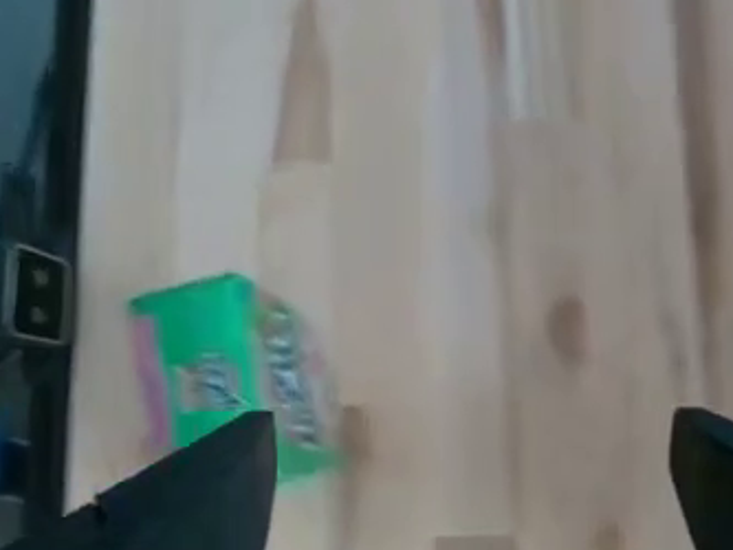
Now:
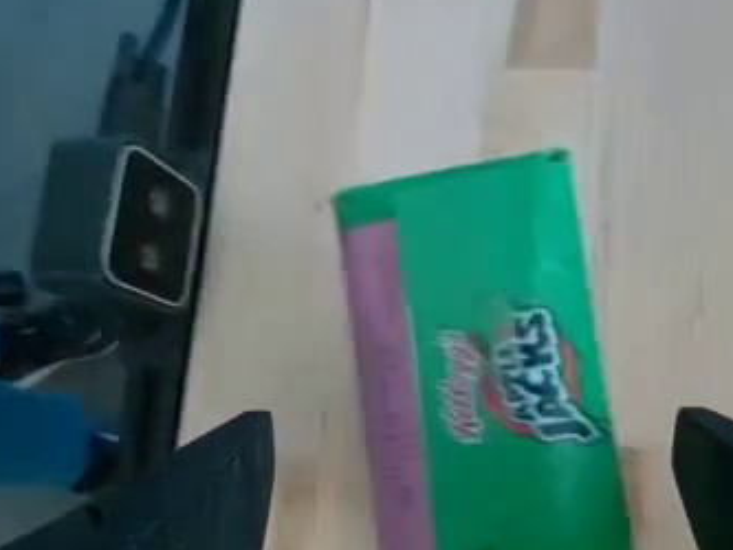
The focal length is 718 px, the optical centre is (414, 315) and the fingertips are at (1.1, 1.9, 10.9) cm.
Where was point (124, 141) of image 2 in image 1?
[13, 242]
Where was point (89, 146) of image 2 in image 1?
out of view
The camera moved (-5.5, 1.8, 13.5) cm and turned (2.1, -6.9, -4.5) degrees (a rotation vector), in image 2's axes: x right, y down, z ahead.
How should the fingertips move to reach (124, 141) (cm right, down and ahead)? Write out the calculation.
Same point in image 1: (13, 242)
Lens distortion: small
Corrected for the turn = (13, 242) rotated by (-2.1, 6.9, 4.5) degrees = (126, 246)
Shift in y = 246 - 141 = 105 px
Pixels from centre = 246 - 315 = -69 px
Depth = (focal length · move down - pixels from centre · move ahead) / shift = (718 · 1.8 - (-69) · 13.5) / 105 = (1292.4 - (-931.5)) / 105 = 2223.9 / 105 = 21.2 cm
Right of the camera = (x - centre x) · depth / focal length = (124 - 414) · 21.2 / 718 = -8.6 cm
Down from the camera = (y - centre y) · depth / focal length = (141 - 315) · 21.2 / 718 = -5.1 cm
From the fingertips = (right, down, depth) - fingertips = (-8.6, -5.1, 21.2) - (1.1, 1.9, 10.9) = (-9.7, -7.0, 10.3) cm
Between the fingers? no
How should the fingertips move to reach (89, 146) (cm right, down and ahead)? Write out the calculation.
Same point in image 1: out of view, so can't triangulate
Depth ≈ 20.8 cm
Right of the camera = (x - centre x) · depth / focal length = (89 - 414) · 20.8 / 718 = -9.4 cm
Down from the camera = (y - centre y) · depth / focal length = (146 - 315) · 20.8 / 718 = -4.9 cm
From the fingertips = (right, down, depth) - fingertips = (-9.4, -4.9, 20.8) - (1.1, 1.9, 10.9) = (-10.5, -6.8, 9.9) cm
Between the fingers? no
